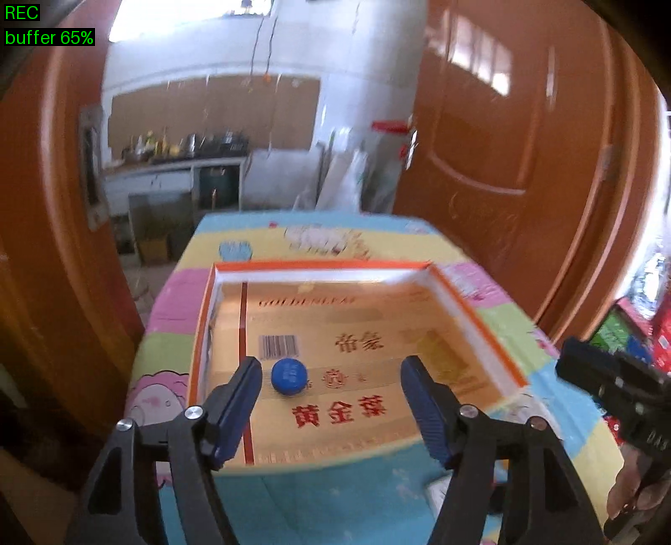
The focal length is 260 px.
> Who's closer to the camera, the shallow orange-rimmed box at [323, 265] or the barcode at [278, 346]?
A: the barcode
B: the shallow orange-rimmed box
A: the barcode
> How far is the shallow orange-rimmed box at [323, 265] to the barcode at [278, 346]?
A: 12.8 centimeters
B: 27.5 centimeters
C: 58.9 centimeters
A: 12.8 centimeters
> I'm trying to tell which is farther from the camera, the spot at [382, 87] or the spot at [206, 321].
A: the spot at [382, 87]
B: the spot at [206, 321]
A: the spot at [382, 87]
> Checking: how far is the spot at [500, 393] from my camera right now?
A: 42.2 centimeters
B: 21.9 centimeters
B: 21.9 centimeters
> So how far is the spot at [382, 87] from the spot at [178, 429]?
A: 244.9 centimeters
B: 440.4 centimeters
A: 244.9 centimeters
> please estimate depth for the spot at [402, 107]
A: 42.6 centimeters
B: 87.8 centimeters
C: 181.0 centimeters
C: 181.0 centimeters
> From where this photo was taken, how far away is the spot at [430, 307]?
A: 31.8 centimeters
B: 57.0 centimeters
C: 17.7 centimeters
A: 31.8 centimeters
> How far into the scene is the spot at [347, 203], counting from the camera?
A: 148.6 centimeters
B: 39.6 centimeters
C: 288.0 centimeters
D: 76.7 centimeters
A: 148.6 centimeters
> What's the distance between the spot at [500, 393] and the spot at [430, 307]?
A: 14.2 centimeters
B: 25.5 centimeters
A: 14.2 centimeters
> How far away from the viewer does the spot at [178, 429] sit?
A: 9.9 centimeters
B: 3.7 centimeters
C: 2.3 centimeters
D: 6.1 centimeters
D: 6.1 centimeters
